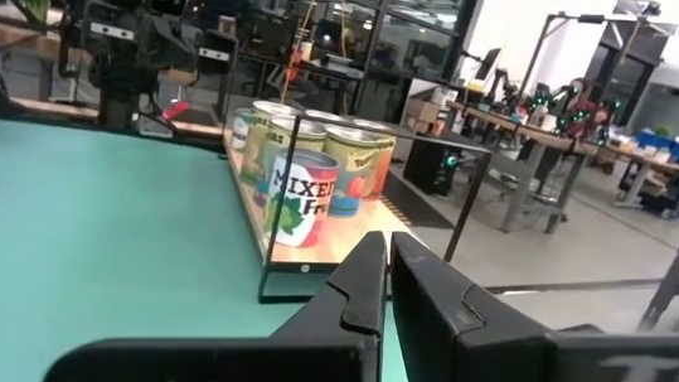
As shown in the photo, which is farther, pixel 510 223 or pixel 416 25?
pixel 416 25

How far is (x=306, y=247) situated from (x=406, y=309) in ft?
1.001

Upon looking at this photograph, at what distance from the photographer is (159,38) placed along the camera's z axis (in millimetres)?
515

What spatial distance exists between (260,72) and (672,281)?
427.4cm

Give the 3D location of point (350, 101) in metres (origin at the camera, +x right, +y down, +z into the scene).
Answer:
(0.143, -1.087, 4.967)

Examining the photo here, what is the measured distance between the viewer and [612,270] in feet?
9.416

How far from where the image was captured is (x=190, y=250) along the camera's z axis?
409 mm

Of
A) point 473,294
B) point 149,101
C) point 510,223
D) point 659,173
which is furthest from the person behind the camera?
point 659,173

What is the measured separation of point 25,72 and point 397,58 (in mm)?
3686

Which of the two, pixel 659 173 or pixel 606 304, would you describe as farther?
pixel 659 173

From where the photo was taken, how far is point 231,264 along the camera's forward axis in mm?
405

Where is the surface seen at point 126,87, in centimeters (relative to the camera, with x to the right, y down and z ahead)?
(-32.8, -16.0, 64.2)

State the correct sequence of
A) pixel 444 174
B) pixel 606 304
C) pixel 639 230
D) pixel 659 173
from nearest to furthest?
pixel 606 304 → pixel 444 174 → pixel 639 230 → pixel 659 173

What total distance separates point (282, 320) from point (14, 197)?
0.303 m

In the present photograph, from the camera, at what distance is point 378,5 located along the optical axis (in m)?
4.684

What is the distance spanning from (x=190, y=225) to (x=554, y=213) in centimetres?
343.7

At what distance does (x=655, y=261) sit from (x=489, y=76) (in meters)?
2.161

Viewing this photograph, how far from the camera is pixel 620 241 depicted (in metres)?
3.571

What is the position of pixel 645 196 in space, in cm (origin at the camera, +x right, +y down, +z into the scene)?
(353.7, 5.8, 454.5)

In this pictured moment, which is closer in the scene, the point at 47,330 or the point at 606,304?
the point at 47,330

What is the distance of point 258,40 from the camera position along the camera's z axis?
4358mm

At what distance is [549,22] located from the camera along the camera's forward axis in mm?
3561

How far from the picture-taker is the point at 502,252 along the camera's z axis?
2.724 metres
